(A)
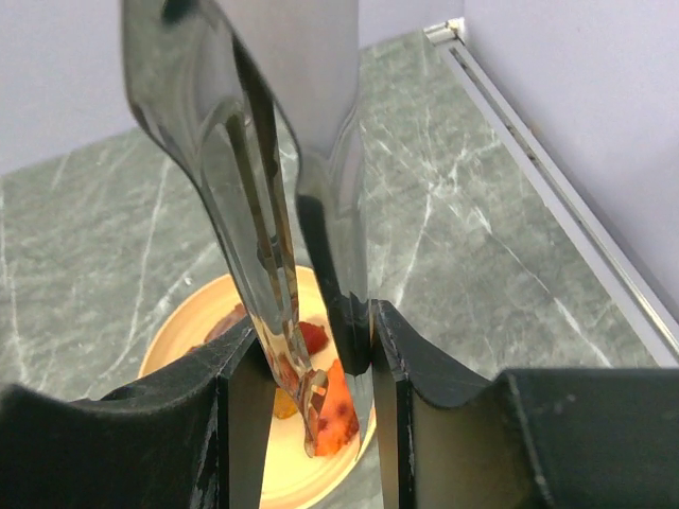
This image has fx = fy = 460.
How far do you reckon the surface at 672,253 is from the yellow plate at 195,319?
About 39.8 cm.
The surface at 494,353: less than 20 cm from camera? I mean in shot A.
No.
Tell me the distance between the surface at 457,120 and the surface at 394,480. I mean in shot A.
roughly 46.7 cm
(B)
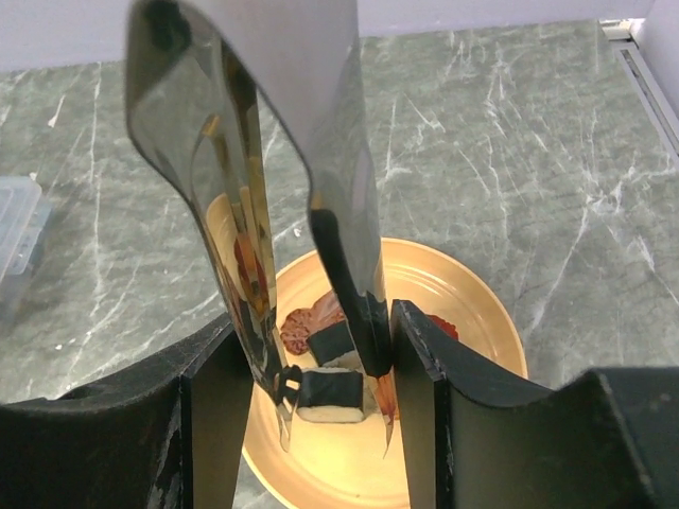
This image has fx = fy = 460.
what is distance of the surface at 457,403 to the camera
Roughly 6.6 cm from the viewpoint.
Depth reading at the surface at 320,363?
Roughly 29.5 cm.
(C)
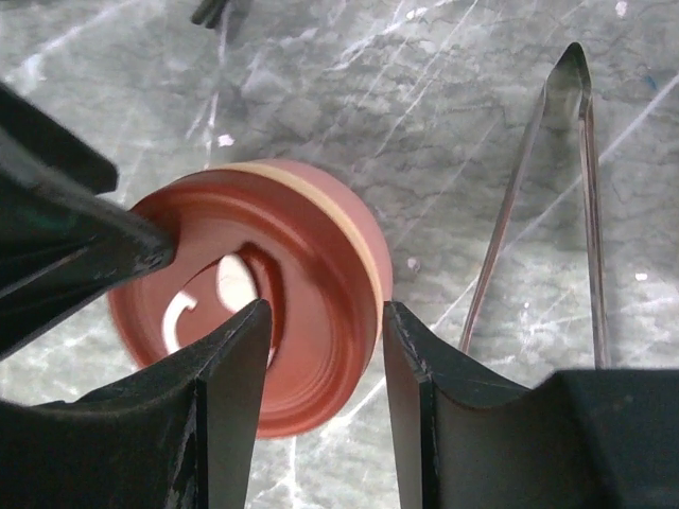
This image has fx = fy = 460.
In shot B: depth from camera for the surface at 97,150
About 46.1 cm.
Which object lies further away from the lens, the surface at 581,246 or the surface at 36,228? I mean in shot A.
The surface at 36,228.
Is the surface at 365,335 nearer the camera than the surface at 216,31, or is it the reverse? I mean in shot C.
Going with the surface at 365,335.
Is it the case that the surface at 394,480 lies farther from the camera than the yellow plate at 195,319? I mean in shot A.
No.
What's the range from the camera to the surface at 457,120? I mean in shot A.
The surface at 457,120 sits about 49.0 cm away.
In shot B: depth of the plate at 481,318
It's about 33.2 cm away.
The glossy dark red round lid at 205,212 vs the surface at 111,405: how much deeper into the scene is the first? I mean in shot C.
10.0 cm more distance.
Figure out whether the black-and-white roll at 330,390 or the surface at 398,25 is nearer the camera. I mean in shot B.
It looks like the black-and-white roll at 330,390 is nearer.
